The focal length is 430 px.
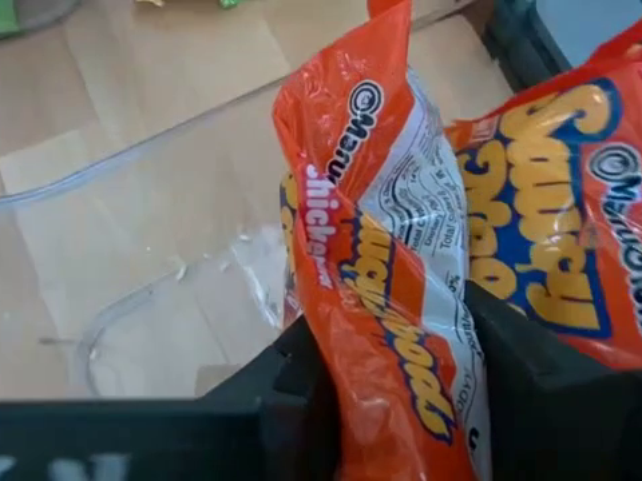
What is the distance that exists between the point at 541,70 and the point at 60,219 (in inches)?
8.92

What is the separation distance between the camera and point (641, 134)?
0.311 feet

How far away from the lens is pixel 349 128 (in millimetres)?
88

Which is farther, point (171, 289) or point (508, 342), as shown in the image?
point (171, 289)

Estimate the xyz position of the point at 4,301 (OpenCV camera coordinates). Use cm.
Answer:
(-12.5, 2.4, 17.6)

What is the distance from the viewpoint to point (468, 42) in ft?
0.721

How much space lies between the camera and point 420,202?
0.291 ft

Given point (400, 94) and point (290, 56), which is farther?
point (290, 56)

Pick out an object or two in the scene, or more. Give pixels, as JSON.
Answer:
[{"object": "red Maruchan packet", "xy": [376, 229]}]

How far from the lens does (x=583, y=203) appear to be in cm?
9.4

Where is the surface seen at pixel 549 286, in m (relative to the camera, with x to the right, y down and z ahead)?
(0.050, 0.010, 0.093)

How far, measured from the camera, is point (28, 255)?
18.2 centimetres

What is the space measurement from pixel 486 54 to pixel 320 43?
0.278ft

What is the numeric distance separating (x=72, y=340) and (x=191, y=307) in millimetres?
46

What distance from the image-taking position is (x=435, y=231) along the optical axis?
0.087m

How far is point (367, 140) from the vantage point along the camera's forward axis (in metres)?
0.088

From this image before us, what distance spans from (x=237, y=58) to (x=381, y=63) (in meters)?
0.144
